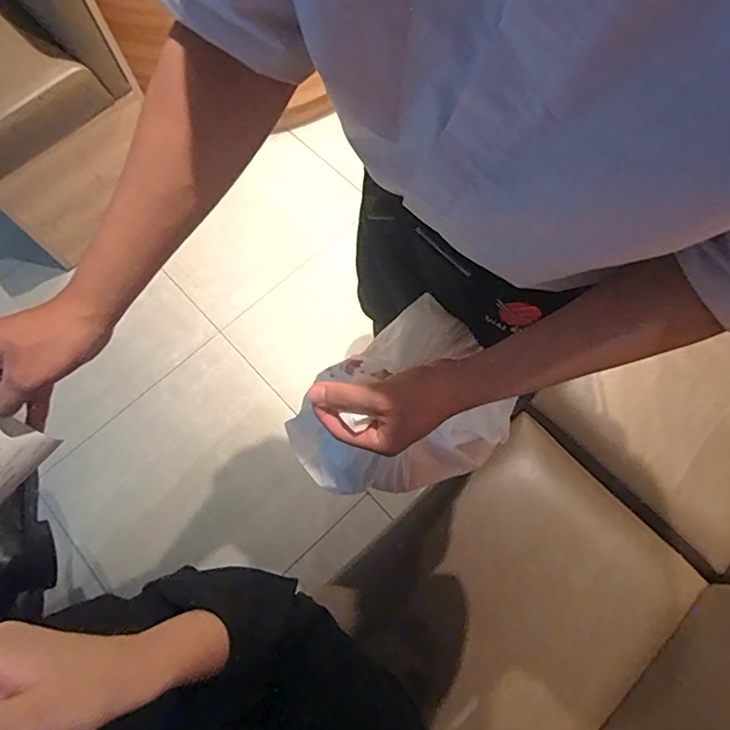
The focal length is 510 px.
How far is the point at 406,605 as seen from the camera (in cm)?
73.0

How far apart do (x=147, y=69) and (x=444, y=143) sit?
1427 millimetres

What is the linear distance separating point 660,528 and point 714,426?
18.3 cm

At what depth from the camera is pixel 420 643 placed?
71.5 centimetres

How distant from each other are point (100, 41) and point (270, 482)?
109.9 centimetres

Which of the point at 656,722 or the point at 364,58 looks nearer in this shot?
the point at 364,58

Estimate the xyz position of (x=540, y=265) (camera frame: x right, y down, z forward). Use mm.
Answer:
(117, -67, 342)

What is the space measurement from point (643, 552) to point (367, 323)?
87.6 cm

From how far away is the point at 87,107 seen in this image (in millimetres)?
1237

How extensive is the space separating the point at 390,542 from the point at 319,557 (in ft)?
1.63

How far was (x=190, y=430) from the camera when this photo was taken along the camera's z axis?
1358 millimetres

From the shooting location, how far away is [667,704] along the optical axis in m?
0.62

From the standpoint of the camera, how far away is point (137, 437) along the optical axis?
135.3cm

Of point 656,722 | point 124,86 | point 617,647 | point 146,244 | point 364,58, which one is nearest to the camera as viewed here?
point 364,58

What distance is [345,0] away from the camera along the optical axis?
27.1cm

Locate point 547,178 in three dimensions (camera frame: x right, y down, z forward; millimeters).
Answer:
(103, -105, 288)

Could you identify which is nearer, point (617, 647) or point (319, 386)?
point (319, 386)

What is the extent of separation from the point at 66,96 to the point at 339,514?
1.18 metres

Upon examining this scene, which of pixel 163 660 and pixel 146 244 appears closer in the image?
pixel 163 660

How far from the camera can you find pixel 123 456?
4.365 feet

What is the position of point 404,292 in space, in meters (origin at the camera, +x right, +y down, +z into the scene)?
(0.060, -0.110, 0.774)

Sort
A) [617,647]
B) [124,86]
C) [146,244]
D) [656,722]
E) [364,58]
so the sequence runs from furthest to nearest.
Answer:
[124,86]
[617,647]
[656,722]
[146,244]
[364,58]

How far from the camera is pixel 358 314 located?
1440 millimetres
